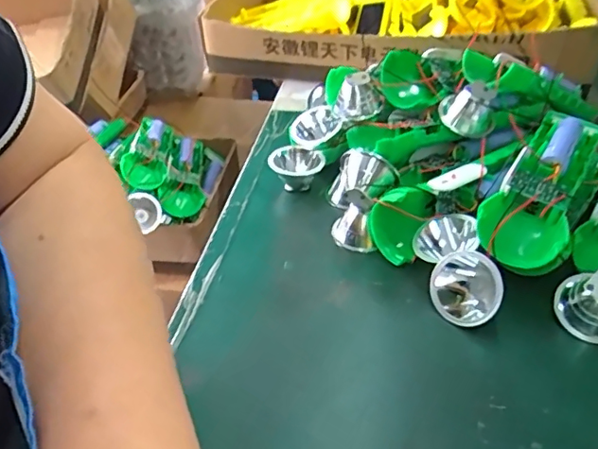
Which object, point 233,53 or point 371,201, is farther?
point 233,53

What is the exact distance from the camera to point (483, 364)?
30.6 centimetres

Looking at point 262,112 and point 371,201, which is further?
point 262,112

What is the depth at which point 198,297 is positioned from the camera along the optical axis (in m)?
0.35

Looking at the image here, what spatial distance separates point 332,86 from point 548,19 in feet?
0.87

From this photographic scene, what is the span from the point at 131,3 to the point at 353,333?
78.6 centimetres

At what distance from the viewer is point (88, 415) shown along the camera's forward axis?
18.0cm

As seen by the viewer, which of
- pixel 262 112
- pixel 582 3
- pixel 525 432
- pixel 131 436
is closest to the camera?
pixel 131 436

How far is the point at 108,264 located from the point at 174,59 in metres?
0.86

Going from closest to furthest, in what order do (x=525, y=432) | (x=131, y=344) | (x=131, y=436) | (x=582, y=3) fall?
1. (x=131, y=436)
2. (x=131, y=344)
3. (x=525, y=432)
4. (x=582, y=3)

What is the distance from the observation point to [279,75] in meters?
0.61

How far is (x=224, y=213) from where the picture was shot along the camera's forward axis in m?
0.43

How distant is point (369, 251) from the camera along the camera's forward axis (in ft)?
1.26

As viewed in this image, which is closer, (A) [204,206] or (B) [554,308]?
(B) [554,308]

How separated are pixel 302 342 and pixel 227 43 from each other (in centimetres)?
39.9

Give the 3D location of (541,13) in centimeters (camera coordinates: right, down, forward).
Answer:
(24.7, -21.5, 55.4)

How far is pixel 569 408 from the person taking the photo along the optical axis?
27.8 centimetres

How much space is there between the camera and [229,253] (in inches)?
15.26

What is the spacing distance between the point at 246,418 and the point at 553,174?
0.787 ft

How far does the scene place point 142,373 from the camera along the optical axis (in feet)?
0.67

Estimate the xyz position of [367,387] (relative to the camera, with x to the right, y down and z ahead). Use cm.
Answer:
(3.7, 8.7, 29.4)

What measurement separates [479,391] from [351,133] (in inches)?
9.04

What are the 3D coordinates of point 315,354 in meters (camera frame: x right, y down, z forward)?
(0.010, 0.074, 0.315)
